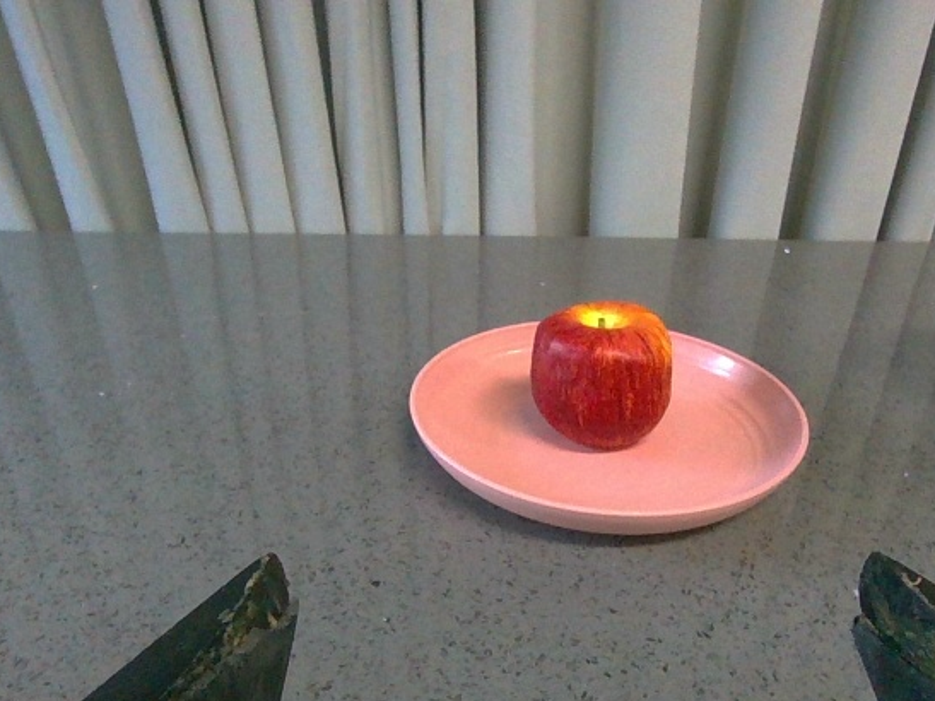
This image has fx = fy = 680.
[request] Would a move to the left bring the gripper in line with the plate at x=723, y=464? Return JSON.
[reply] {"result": false}
